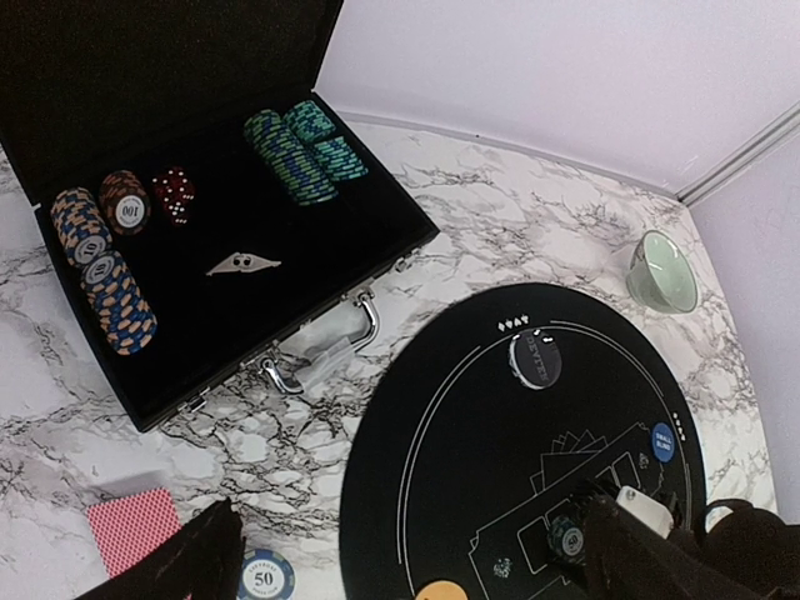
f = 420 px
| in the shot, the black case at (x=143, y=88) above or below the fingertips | above |
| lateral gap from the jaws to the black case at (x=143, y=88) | 8.1 inches left |
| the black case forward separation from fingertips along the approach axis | 9.3 inches |
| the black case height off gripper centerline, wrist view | 5.4 inches up |
